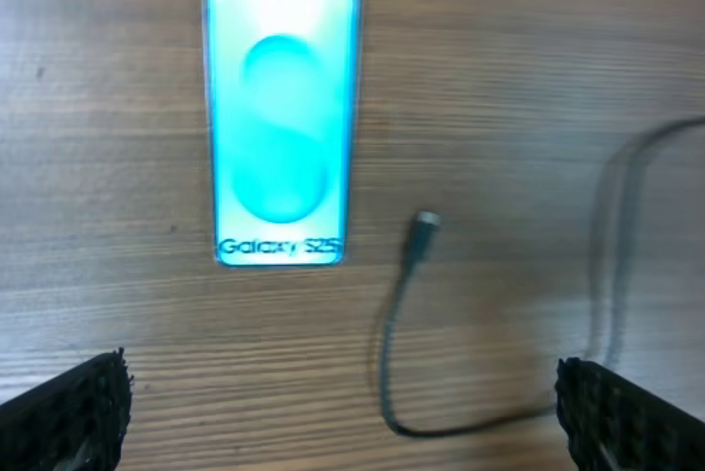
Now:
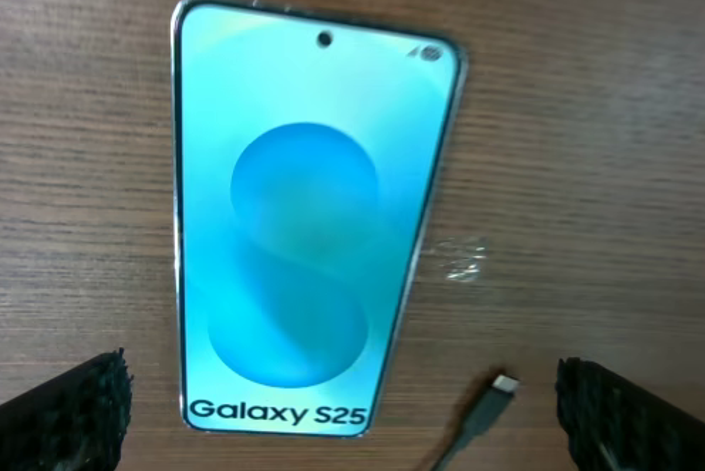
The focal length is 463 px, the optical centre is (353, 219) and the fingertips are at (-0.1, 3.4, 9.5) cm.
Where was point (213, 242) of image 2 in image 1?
[232, 114]
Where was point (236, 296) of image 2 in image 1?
[247, 153]
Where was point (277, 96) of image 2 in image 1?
[263, 19]
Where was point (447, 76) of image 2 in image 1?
[354, 2]
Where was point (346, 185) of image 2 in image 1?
[304, 74]
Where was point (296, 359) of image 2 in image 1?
[287, 199]
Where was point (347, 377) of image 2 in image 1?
[321, 211]
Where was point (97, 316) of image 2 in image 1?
[159, 182]
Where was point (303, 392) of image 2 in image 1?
[294, 226]
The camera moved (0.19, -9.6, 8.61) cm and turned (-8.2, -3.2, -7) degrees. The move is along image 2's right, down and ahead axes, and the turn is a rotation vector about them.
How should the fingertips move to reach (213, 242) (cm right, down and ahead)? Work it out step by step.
Match in image 1: (232, 114)
Lens distortion: small
With the camera's turn undone = (232, 114) rotated by (8.2, 3.2, 7) degrees = (273, 30)
Shift in y = 30 − 242 = -212 px
Pixels from centre = 30 − 219 = -189 px
Depth = (focal length × move down − pixels from centre × move ahead) / shift = (463 × (-9.6) − (-189) × 8.61) / (-212) = (-4444.8 − (-1627.29)) / (-212) = -2817.51 / (-212) = 13.3 cm
Right of the camera = (x − centre x) × depth / focal length = (213 − 353) × 13.3 / 463 = -4.0 cm
Down from the camera = (y − centre y) × depth / focal length = (242 − 219) × 13.3 / 463 = 0.7 cm
Offset = (right, down, depth) − fingertips = (-4.0, 0.7, 13.3) − (-0.1, 3.4, 9.5) = (-3.9, -2.7, 3.8) cm
Is that point where the fingertips would close? no
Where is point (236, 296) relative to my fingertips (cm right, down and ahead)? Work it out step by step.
Match in image 1: (247, 153)
Lens distortion: small
With the camera's turn undone = (247, 153) rotated by (8.2, 3.2, 7) degrees = (284, 73)
Shift in y = 73 − 296 = -223 px
Pixels from centre = 73 − 219 = -146 px
Depth = (focal length × move down − pixels from centre × move ahead) / shift = (463 × (-9.6) − (-146) × 8.61) / (-223) = (-4444.8 − (-1257.06)) / (-223) = -3187.74 / (-223) = 14.3 cm
Right of the camera = (x − centre x) × depth / focal length = (236 − 353) × 14.3 / 463 = -3.6 cm
Down from the camera = (y − centre y) × depth / focal length = (296 − 219) × 14.3 / 463 = 2.4 cm
Offset = (right, down, depth) − fingertips = (-3.6, 2.4, 14.3) − (-0.1, 3.4, 9.5) = (-3.5, -1.0, 4.8) cm
Is that point where the fingertips would close? no
